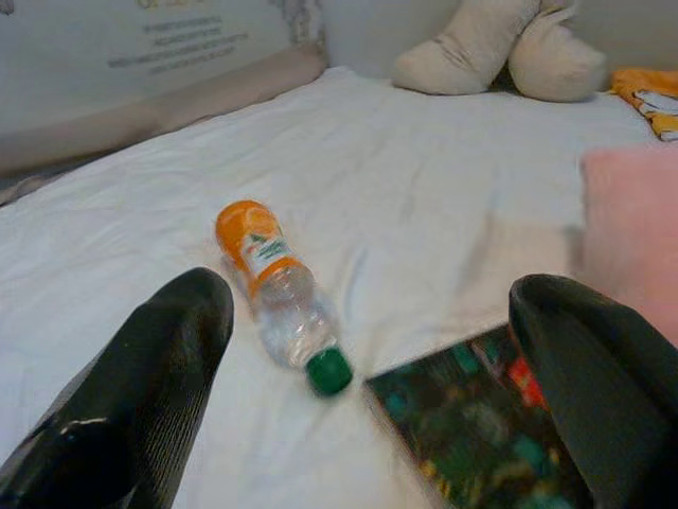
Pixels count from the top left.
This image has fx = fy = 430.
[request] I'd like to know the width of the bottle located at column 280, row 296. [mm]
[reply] roughly 57mm
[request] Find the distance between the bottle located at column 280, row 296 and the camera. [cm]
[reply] roughly 34.1cm
